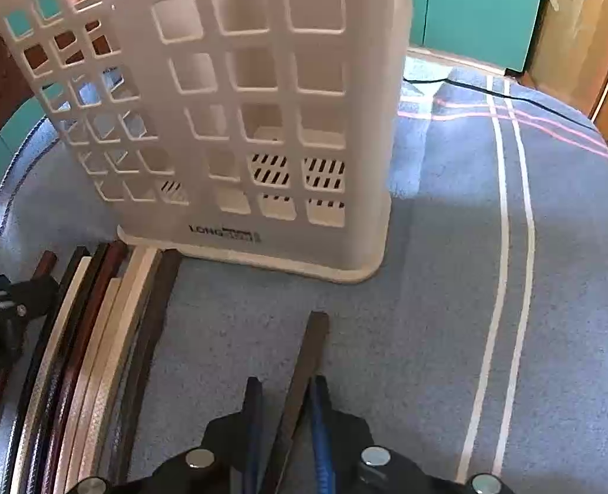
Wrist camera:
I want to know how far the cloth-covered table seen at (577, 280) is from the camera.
~13.1 cm
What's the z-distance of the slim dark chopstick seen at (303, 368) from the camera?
~12.3 cm
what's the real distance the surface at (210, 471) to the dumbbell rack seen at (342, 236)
not in frame
